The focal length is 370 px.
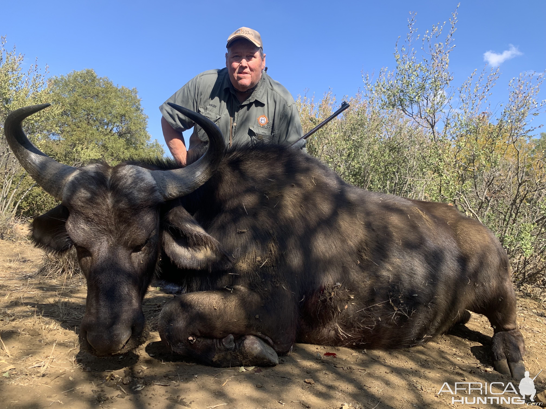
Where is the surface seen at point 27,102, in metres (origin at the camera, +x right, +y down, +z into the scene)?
(-7.71, -3.22, 11.78)

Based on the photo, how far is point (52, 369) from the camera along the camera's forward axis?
270 cm

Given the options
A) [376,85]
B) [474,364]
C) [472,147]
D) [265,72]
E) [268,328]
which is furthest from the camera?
[376,85]

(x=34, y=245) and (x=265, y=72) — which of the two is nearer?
(x=34, y=245)

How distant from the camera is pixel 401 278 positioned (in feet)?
13.0

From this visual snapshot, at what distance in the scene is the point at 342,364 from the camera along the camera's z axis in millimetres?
3361

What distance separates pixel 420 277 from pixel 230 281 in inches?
82.7

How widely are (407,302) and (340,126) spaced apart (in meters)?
10.5

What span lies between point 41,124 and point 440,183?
13387mm

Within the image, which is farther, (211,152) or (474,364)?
(474,364)

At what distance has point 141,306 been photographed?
292 centimetres

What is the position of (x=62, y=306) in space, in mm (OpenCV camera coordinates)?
(-2352, 1139, 4188)

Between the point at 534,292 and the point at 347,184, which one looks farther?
the point at 534,292

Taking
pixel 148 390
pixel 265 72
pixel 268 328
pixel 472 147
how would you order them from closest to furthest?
pixel 148 390 < pixel 268 328 < pixel 265 72 < pixel 472 147

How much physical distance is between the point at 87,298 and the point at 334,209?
97.0 inches

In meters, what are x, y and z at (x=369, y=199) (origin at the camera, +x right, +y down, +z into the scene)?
(1.14, -0.06, 4.42)

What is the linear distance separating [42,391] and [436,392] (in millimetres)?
2884

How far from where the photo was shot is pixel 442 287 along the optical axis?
13.6ft

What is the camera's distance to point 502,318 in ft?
14.3

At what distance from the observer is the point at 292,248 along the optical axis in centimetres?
354

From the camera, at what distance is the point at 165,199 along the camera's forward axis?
3.16 meters

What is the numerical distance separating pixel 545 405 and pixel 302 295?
2123 mm

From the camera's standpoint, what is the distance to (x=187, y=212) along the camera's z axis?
3303 mm
